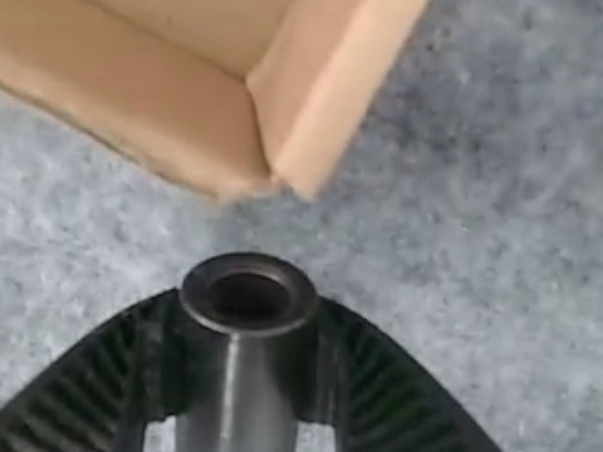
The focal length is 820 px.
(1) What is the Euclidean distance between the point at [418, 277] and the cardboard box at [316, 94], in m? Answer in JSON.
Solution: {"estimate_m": 0.055}
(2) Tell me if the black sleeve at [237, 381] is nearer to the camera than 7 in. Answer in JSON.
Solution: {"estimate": true}
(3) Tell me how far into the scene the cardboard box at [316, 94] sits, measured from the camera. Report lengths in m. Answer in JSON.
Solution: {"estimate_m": 0.087}
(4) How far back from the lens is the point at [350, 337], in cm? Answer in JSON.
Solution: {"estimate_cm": 11.8}
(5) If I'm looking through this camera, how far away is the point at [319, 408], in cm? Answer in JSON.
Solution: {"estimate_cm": 11.7}
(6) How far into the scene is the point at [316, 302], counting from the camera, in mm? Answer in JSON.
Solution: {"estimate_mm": 114}
